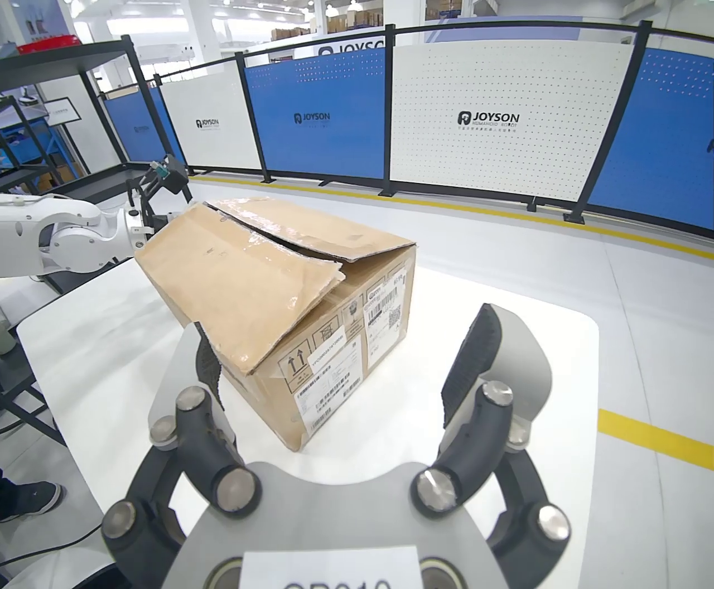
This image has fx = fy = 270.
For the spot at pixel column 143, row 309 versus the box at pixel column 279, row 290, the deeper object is the spot at pixel column 143, row 309.
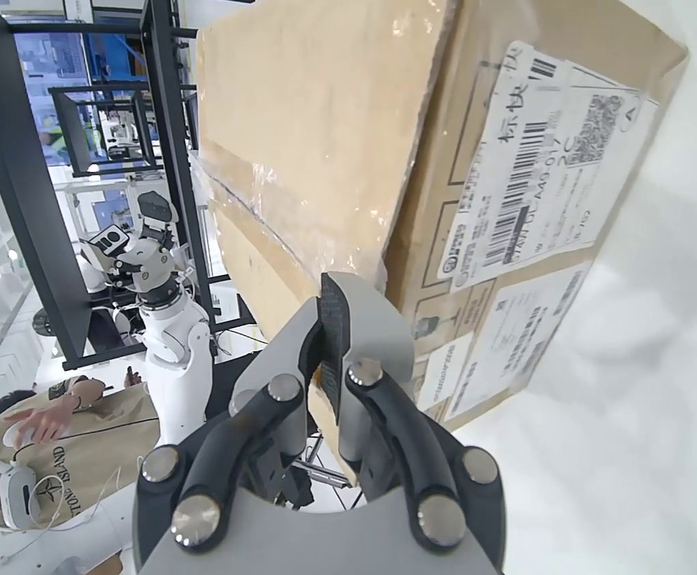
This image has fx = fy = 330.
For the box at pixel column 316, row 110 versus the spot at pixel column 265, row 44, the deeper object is the spot at pixel column 265, row 44.
